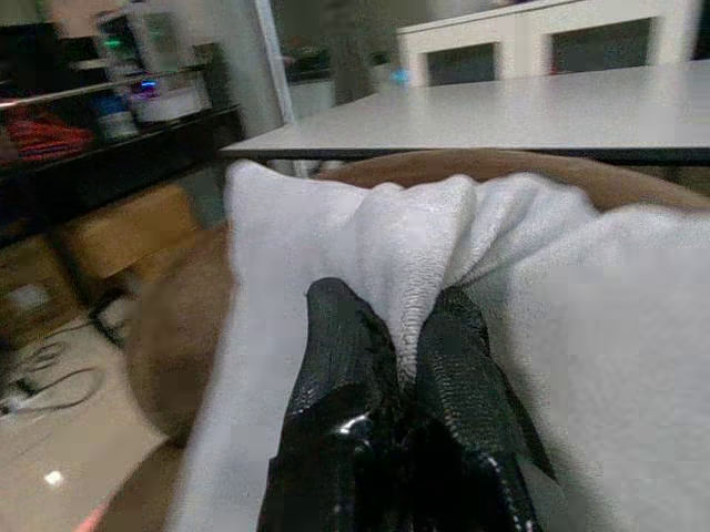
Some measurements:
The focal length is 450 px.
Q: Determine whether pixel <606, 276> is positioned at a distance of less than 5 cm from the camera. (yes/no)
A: No
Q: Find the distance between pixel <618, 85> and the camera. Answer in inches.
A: Roughly 33.6 in from the viewpoint.
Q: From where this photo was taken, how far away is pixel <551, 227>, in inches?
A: Approximately 4.1 in.
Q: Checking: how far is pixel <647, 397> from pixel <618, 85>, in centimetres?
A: That's roughly 96.6 cm.
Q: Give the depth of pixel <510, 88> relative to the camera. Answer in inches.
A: The depth is 40.4 in.
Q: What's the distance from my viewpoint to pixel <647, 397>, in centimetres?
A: It's roughly 7.8 cm from the lens.
